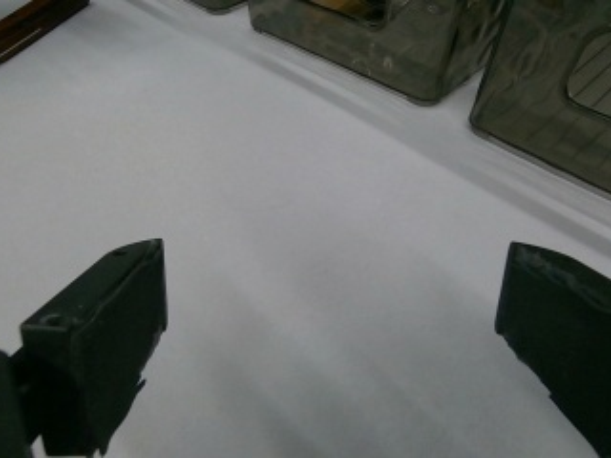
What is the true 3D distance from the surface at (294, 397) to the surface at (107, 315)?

7.7 cm

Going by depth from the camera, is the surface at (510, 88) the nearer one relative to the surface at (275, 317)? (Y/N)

N

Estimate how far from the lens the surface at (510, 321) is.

9.3 cm

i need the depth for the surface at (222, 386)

12.9 cm

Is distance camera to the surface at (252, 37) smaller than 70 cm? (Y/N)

Y

